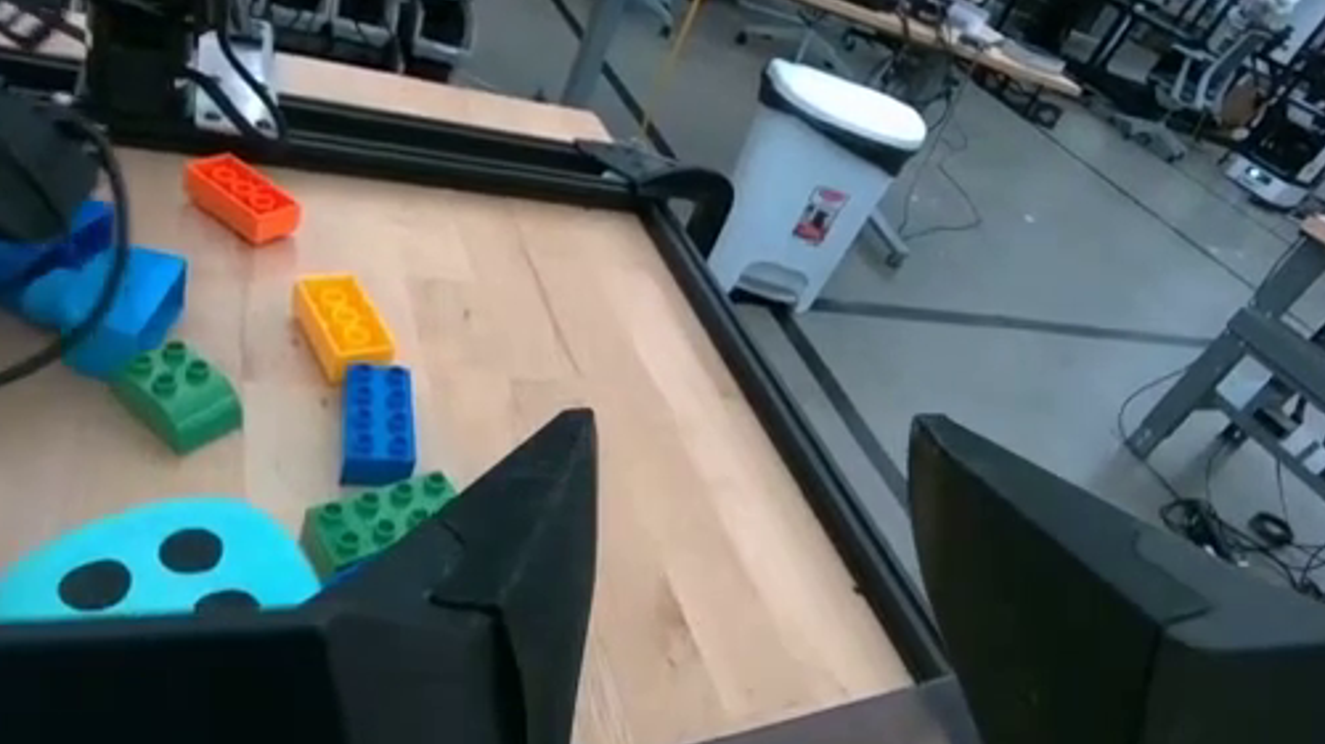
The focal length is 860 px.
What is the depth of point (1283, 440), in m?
2.423
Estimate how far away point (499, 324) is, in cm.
53.1
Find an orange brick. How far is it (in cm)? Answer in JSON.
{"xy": [237, 194], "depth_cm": 50.3}
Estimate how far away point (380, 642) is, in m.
0.045
